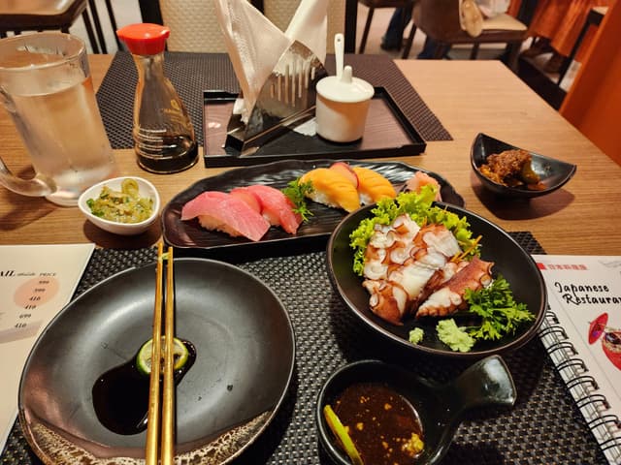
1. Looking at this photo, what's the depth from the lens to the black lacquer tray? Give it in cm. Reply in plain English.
The camera is 53.6 cm from the black lacquer tray.
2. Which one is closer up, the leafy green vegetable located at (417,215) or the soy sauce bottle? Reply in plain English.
The leafy green vegetable is in front.
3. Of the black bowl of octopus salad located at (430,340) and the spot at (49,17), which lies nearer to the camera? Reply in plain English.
I'd say the black bowl of octopus salad located at (430,340).
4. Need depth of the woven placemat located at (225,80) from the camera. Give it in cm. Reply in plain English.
It's roughly 63.5 cm from the lens.
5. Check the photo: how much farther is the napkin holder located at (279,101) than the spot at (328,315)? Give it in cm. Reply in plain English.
Estimated 15.4 cm.
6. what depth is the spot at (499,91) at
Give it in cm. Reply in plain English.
That's 65.5 cm.
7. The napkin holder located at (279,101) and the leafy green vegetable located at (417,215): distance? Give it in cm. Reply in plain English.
The distance is about 21.8 cm.
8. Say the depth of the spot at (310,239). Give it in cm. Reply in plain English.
It's 42.3 cm away.
